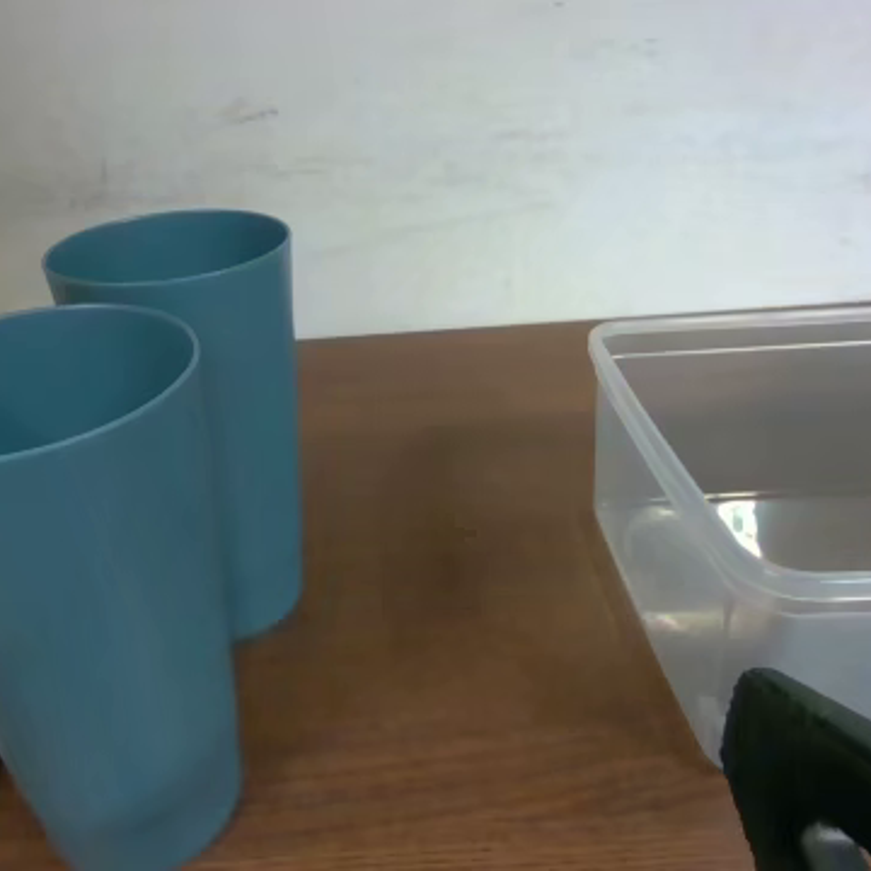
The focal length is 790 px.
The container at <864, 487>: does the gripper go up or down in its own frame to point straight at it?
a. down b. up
a
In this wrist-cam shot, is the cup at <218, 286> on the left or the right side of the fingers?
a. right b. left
b
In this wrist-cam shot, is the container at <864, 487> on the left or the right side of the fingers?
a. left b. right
b
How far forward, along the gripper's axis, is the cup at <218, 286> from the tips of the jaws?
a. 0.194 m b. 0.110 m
a
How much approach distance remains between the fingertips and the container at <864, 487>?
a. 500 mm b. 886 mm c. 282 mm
c
